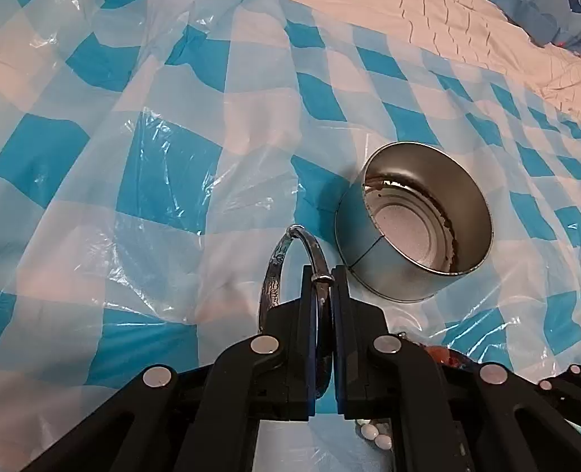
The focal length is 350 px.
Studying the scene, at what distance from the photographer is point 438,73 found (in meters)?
0.404

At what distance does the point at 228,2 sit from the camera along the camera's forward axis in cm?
24.8

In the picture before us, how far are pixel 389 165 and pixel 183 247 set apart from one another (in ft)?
0.497

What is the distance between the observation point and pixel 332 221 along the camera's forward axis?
0.229 metres

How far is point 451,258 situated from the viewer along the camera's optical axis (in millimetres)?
243

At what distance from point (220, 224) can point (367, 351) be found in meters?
0.134

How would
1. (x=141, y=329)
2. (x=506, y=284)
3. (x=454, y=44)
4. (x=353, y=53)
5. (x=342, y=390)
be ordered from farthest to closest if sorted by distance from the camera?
(x=454, y=44)
(x=353, y=53)
(x=506, y=284)
(x=141, y=329)
(x=342, y=390)

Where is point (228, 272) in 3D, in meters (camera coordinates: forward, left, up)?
(0.194, 0.035, -0.021)

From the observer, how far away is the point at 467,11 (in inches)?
23.27

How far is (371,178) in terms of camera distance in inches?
9.47

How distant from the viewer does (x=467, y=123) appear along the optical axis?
1.105 ft

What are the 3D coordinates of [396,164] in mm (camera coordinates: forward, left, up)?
(237, -76, 51)

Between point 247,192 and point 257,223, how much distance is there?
0.019m

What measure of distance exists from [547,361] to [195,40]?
0.383 meters

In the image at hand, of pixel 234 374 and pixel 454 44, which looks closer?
pixel 234 374

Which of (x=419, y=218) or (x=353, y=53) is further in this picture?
(x=353, y=53)

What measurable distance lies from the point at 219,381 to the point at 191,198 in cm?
13.9

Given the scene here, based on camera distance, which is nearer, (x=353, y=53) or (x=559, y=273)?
(x=559, y=273)

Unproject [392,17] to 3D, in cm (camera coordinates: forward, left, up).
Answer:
(48.4, -17.1, 36.9)

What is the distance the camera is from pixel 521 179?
0.308 metres

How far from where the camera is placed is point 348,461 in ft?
0.483

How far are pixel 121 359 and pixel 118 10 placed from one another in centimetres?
29.1

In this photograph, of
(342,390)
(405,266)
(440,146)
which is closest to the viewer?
(342,390)
